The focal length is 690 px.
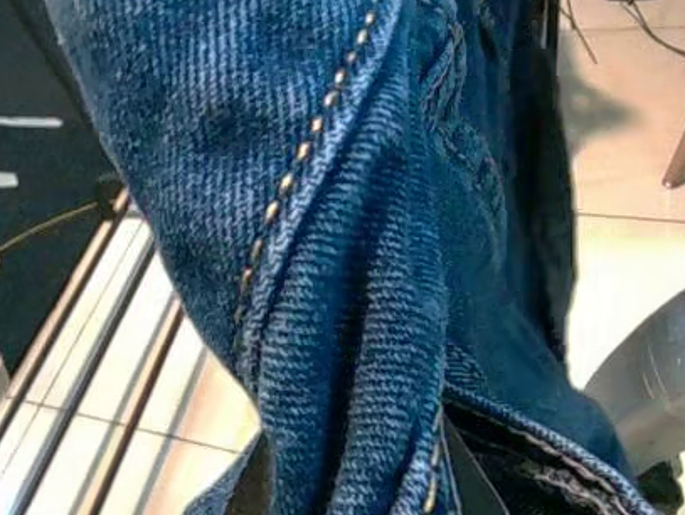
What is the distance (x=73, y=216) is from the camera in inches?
53.67

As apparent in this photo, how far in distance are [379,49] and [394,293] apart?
0.026m

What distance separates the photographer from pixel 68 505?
101.0cm

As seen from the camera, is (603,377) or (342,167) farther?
(603,377)

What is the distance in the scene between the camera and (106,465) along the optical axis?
103.6 cm

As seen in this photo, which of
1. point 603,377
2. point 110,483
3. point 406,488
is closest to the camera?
point 406,488

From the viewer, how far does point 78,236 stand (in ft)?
4.345

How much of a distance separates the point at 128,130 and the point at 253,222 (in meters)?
0.021

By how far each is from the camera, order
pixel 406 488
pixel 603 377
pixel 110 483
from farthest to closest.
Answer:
1. pixel 110 483
2. pixel 603 377
3. pixel 406 488

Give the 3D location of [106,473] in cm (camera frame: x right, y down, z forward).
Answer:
(-36.2, 33.2, 102.1)

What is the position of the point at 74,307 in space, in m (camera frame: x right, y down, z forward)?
(-0.496, 0.092, 1.231)

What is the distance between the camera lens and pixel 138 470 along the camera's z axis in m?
1.022

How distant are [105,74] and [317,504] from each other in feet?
0.200

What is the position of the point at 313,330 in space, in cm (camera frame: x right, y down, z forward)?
(-0.3, 0.7, 6.5)

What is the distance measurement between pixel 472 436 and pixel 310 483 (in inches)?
1.21

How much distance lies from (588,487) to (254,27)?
66 millimetres

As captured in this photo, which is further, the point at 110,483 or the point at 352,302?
the point at 110,483

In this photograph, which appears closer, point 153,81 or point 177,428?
point 153,81

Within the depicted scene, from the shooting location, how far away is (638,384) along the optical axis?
520 mm

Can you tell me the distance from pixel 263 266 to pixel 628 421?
53.4 centimetres

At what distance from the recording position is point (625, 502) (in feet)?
0.265

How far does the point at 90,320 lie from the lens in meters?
1.216

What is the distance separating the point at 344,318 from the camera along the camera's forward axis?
0.066 m
